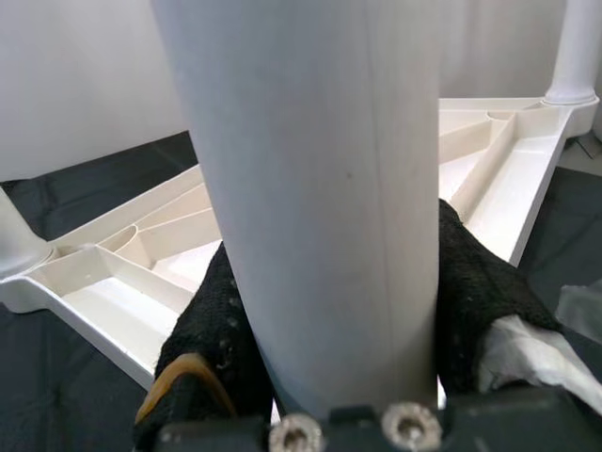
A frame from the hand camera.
Which has more distance from the camera: the tabletop at pixel (132,282) or point (326,315)?
Options: point (326,315) | the tabletop at pixel (132,282)
=> the tabletop at pixel (132,282)
Who's closer to the camera, point (414,249) or point (178,195)?
Options: point (178,195) | point (414,249)
=> point (414,249)
Work out which of point (95,350) and point (425,392) is closer to the camera.
Options: point (95,350) | point (425,392)
=> point (425,392)
camera to point (433,367) distance pls
Options: 5 in | 3 in
=> 3 in
How distant is point (401,395) from the tabletop at pixel (132,282)?
Options: 18 in | 29 in | 11 in
=> 11 in
